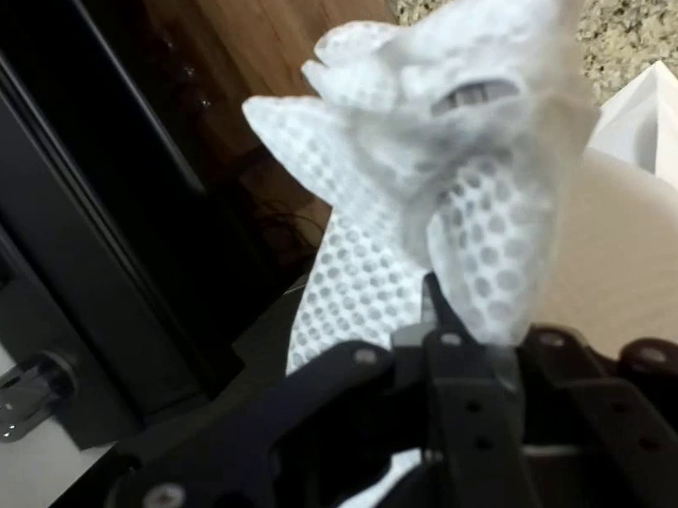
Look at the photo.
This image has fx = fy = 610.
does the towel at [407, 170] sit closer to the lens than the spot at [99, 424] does yes
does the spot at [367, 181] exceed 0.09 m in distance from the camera yes
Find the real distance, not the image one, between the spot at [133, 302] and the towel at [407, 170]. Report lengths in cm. 115.4 cm
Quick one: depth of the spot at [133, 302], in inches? 47.7 in
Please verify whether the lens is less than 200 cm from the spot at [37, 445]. yes
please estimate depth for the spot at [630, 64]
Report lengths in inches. 22.8 in
